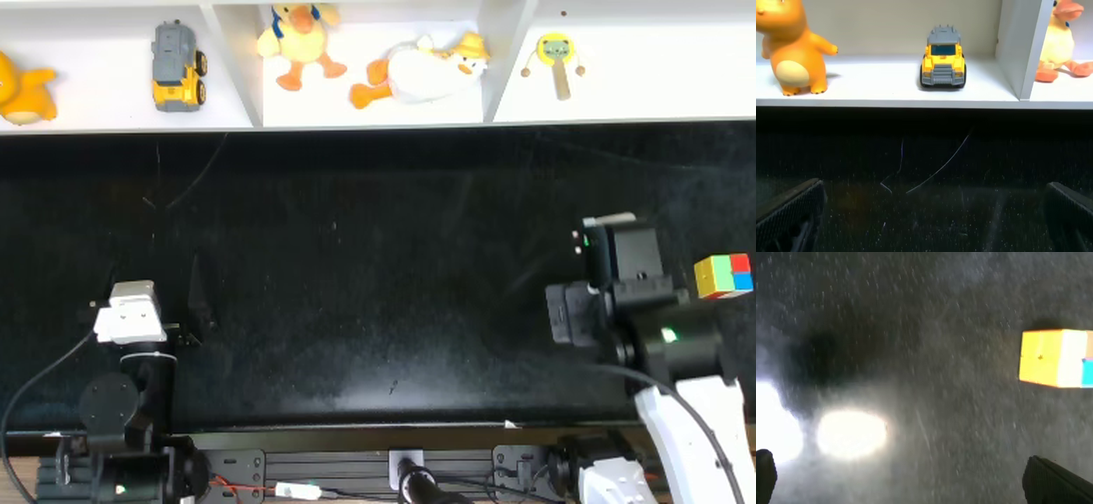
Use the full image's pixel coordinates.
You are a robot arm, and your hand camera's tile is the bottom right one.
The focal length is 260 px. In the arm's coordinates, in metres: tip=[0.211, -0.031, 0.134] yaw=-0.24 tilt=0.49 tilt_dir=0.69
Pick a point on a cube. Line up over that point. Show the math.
Cube: at (1062, 357)
Going straight down, the gripper lands at: (855, 396)
Offset right in the image ≈ 0.172 m
Offset up in the image ≈ 0.036 m
Image right, in the arm's axes = (cos(yaw), sin(yaw)) = (cos(-0.24), sin(-0.24)) = (0.971, -0.238)
Image up, in the arm's axes = (-sin(yaw), cos(yaw)) = (0.238, 0.971)
Move = offset right × image right + offset up × image up = 0.172 × (0.971, -0.238) + 0.036 × (0.238, 0.971) = (0.176, -0.006) m
Goal = tip + move = (0.211, -0.031) + (0.176, -0.006) = (0.387, -0.037) m
Length of the move = √(0.176² + (-0.006)²) = 0.176 m
Lined up before moving (within 0.02 m)? 0.176 ≥ 0.02, so no
